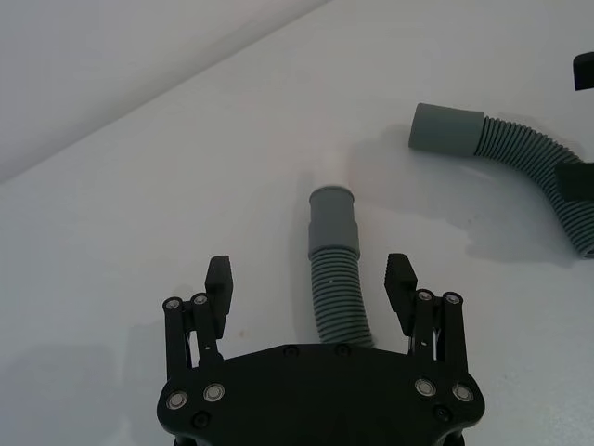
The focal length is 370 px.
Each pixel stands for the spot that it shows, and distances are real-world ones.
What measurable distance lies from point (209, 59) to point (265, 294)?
234 mm

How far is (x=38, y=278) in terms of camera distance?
19.3 centimetres

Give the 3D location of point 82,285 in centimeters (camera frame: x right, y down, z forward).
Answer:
(-11.3, 3.2, 19.2)

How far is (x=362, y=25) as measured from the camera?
1.064ft

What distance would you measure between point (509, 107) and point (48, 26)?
1.066 feet

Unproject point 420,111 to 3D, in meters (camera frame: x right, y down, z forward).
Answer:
(0.080, -0.073, 0.234)

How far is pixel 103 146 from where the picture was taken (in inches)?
9.61

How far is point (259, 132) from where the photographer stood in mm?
253

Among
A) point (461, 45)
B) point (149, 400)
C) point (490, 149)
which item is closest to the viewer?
point (149, 400)

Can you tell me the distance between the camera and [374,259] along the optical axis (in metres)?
0.204

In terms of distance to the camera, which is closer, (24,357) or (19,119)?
(24,357)

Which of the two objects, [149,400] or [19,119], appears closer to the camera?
[149,400]

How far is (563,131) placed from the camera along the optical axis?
265 millimetres

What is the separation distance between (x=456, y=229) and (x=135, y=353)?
0.189 m

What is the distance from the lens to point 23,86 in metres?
0.240

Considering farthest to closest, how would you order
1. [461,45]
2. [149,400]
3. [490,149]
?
1. [461,45]
2. [490,149]
3. [149,400]

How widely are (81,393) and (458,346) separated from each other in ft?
0.535

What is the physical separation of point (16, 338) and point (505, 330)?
0.804ft

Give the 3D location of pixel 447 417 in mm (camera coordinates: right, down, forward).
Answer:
(38, 48, 90)

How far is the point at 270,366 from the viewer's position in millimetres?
103

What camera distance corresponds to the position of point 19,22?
219mm

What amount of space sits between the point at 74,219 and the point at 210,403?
0.551 ft

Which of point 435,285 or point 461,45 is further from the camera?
point 461,45
